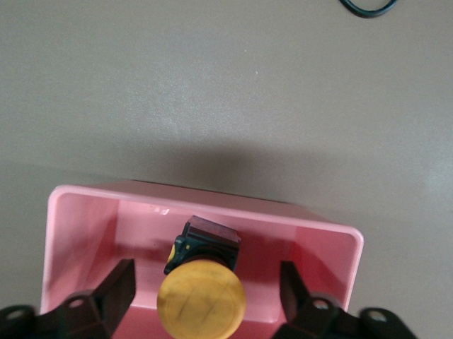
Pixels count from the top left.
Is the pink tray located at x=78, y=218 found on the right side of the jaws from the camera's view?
No.
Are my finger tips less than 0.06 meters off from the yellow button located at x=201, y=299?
Yes.
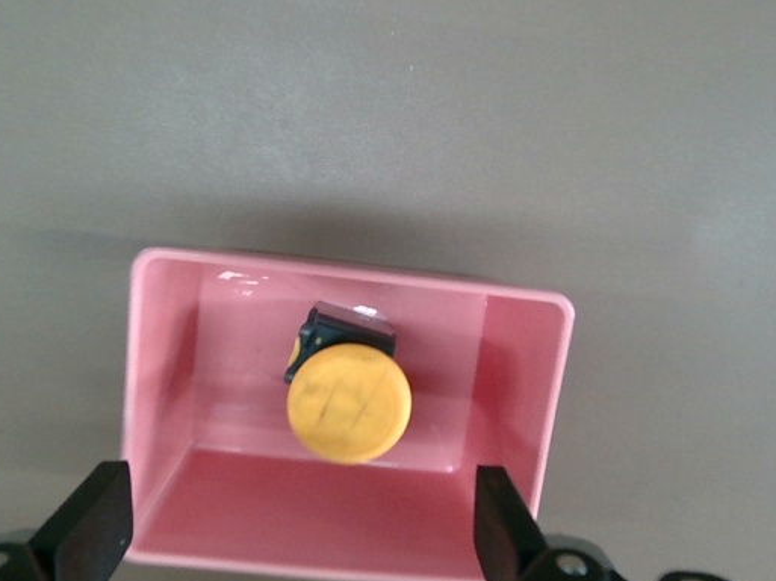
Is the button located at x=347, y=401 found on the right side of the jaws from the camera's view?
Yes.
